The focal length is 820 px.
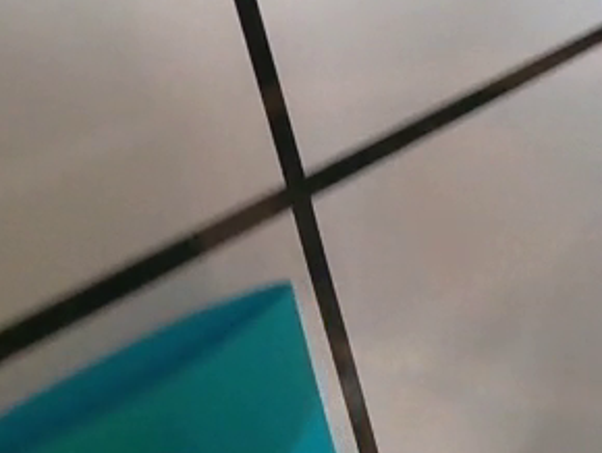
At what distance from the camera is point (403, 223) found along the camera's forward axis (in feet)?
0.45

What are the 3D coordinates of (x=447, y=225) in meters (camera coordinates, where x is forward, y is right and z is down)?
(0.144, 0.025, 0.000)

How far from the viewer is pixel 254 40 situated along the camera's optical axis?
113mm

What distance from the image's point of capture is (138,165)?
0.332 feet

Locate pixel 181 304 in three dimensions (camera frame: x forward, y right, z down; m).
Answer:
(0.107, -0.016, 0.010)

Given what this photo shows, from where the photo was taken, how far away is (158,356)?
0.10 m

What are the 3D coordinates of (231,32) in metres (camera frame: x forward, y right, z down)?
(0.110, -0.009, -0.026)

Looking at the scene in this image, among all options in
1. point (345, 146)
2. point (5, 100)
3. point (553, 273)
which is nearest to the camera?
point (5, 100)

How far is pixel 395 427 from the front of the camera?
0.449 feet

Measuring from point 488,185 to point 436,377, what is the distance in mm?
36

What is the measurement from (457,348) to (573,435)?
0.05 m

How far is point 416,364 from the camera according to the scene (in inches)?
5.51

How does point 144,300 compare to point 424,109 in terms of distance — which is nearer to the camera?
point 144,300

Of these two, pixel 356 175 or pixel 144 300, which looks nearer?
pixel 144 300

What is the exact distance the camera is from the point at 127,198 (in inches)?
3.95

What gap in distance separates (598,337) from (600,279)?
0.01 meters

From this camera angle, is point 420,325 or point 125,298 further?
point 420,325

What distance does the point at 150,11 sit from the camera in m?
0.10

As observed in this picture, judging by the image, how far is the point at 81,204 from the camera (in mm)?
96

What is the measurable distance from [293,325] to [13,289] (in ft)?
0.14

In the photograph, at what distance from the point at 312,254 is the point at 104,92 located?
0.04 m

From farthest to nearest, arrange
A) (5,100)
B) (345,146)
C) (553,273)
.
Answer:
(553,273), (345,146), (5,100)
